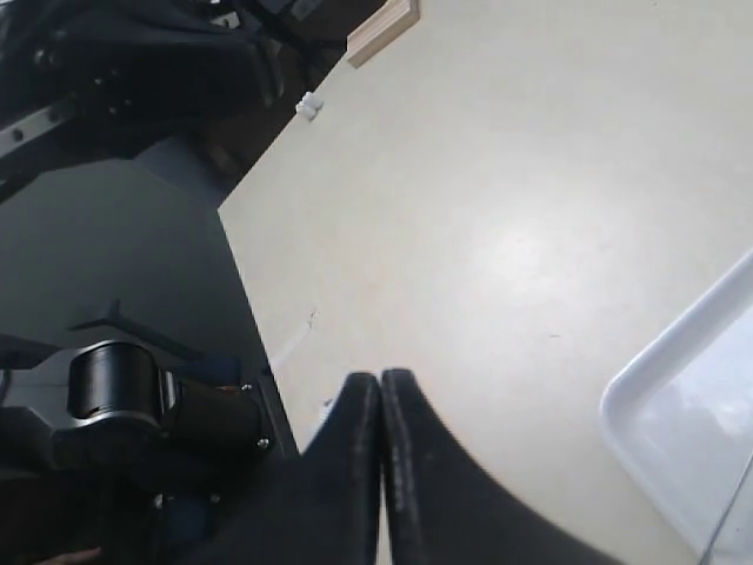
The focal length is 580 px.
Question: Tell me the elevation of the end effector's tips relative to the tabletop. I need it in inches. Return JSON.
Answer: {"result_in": 9.8}

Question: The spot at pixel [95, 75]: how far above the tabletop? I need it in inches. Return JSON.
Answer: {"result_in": 12.4}

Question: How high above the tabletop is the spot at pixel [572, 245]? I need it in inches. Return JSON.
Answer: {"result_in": 0.0}

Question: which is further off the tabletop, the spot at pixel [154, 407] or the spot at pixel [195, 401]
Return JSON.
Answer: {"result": "spot at pixel [154, 407]"}

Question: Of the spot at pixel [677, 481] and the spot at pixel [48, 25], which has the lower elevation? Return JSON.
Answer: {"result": "spot at pixel [677, 481]"}

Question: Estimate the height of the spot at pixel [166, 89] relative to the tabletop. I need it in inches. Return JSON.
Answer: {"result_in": 11.7}

